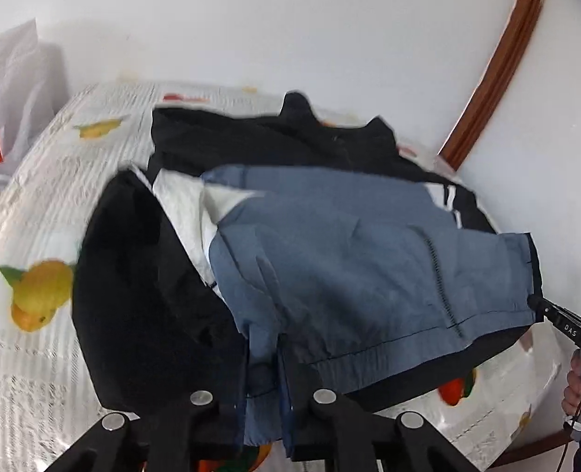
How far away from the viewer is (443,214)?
395 millimetres

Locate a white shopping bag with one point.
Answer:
(0, 105)

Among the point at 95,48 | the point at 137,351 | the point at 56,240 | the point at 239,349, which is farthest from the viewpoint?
the point at 95,48

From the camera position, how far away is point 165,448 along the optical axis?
0.047 meters

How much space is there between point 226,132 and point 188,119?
47 millimetres

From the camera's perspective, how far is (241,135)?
0.321m

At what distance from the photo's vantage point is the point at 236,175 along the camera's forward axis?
262 millimetres

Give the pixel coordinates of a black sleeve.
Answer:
(153, 291)

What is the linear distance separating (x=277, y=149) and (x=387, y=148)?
22.5cm

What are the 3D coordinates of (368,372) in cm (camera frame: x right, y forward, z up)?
(5.1, 16.1, -8.4)

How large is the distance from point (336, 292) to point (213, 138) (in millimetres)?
214

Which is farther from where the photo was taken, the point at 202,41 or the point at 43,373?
the point at 202,41

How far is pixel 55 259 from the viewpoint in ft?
0.562

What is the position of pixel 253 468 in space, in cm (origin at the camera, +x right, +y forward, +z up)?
(-1.8, 12.9, -13.8)

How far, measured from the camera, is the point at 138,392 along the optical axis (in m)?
0.113

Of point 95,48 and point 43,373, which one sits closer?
point 43,373

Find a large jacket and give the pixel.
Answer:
(357, 253)

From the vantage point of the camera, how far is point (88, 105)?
13.44 inches

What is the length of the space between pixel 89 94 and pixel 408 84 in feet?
2.312

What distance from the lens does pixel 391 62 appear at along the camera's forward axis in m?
0.563
